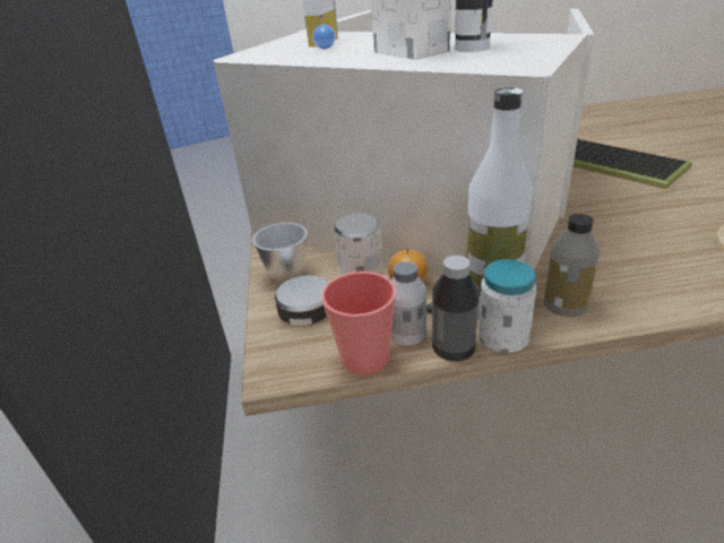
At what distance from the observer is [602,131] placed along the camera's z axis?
126.5 centimetres

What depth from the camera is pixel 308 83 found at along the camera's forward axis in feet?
2.407

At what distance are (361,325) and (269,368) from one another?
0.158 m

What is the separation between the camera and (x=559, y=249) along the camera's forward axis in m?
0.661

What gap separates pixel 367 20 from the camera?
113.8 centimetres

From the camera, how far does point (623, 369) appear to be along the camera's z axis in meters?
1.593

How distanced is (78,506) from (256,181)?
54.7 cm

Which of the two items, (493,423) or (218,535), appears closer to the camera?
(218,535)

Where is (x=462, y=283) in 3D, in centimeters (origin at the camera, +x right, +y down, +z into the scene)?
(11.7, 1.4, 59.3)

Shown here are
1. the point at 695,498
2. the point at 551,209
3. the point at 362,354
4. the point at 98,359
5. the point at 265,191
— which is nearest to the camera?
the point at 362,354

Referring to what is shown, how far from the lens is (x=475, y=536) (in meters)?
1.197

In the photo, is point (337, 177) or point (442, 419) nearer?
point (337, 177)

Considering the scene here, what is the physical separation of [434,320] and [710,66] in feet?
4.506

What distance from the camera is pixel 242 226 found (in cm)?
257.8

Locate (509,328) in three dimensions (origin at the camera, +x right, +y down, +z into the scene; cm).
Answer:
(18.0, 7.0, 62.2)

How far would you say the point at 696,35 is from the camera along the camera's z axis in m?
1.391

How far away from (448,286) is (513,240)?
0.109 m
